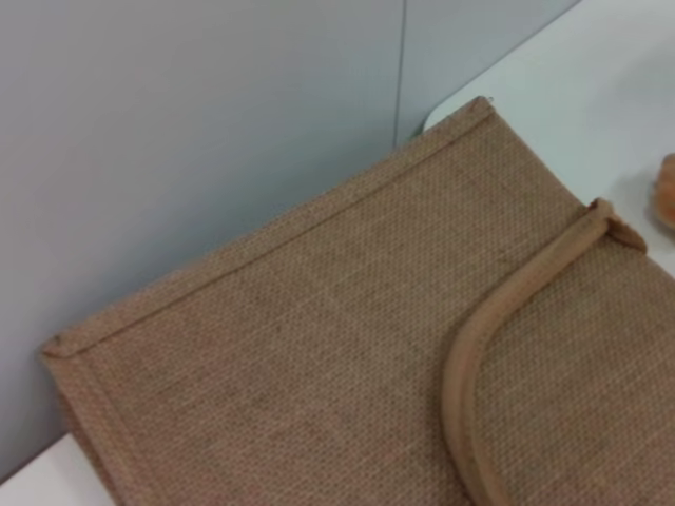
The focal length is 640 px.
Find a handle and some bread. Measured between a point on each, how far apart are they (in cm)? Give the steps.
Handle: pixel (468, 368), depth ≈ 26.2 cm
Bread: pixel (669, 190), depth ≈ 34.1 cm
Gap in the image plane ≈ 14.6 cm
Depth gap = 34.1 - 26.2 = 7.9 cm
Distance = √(gap in the image plane² + depth gap²) = √(14.6² + 7.9²) = 16.6 cm
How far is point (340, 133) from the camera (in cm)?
35.8
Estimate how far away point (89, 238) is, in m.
0.26
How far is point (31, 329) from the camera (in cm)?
26.9
